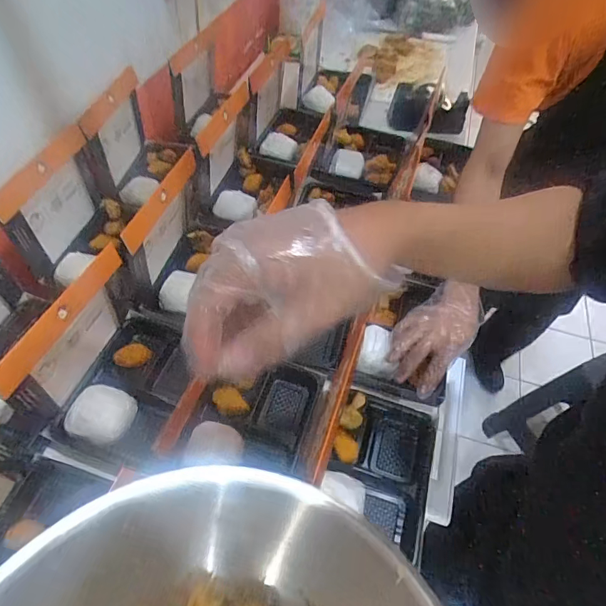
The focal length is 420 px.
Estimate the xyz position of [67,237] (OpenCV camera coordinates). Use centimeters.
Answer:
(-43.3, -12.1, 77.3)

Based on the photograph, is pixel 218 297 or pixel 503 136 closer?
pixel 218 297

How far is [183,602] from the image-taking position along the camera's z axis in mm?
275

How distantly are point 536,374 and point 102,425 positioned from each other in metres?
1.643

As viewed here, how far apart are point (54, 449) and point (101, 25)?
802mm

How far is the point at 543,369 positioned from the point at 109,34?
1773mm

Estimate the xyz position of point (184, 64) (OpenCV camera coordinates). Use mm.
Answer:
(-266, -534, 940)

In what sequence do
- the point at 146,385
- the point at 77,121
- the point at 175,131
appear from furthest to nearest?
the point at 175,131 → the point at 77,121 → the point at 146,385

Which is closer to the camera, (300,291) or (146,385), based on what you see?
(300,291)

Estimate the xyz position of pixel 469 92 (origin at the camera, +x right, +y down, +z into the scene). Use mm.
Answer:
(443, -562, 1120)

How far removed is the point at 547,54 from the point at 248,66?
3.175ft

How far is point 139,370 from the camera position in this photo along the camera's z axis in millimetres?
647

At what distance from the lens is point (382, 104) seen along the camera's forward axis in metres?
1.241

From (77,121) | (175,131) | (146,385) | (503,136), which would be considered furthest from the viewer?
(175,131)

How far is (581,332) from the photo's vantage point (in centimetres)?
162.1

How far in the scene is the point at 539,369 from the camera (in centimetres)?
167.5

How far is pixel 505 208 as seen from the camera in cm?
35.8

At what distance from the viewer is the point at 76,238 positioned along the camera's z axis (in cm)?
75.7

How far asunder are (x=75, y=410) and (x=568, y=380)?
1.295m

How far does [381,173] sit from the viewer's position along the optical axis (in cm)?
98.5

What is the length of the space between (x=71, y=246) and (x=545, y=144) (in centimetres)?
79.6

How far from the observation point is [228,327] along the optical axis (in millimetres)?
246

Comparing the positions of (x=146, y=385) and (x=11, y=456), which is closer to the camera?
(x=11, y=456)
